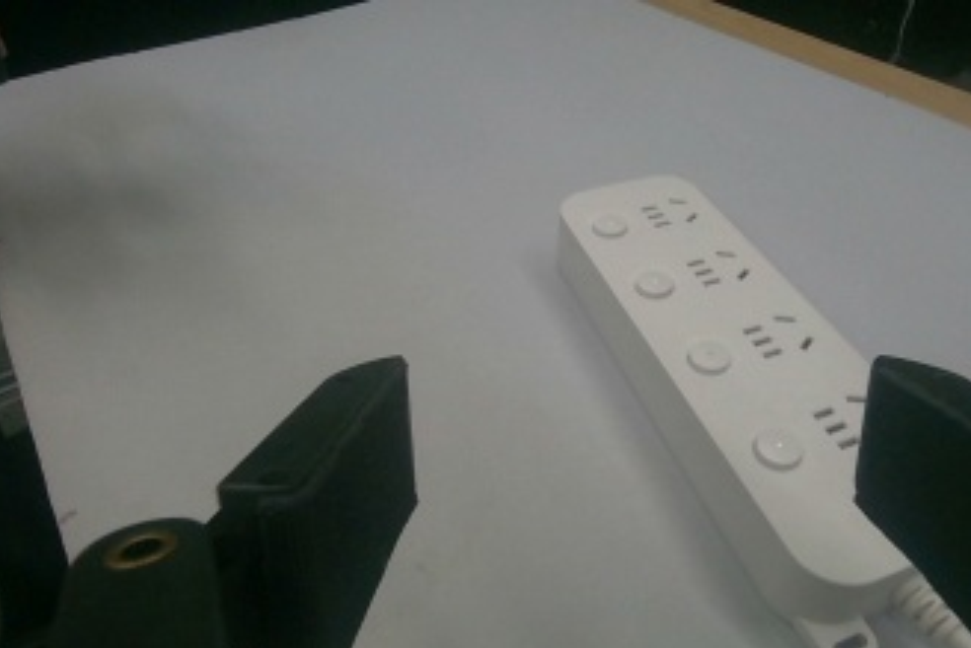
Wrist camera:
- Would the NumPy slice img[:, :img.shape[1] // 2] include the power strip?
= no
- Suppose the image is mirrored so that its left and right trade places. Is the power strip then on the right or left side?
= left
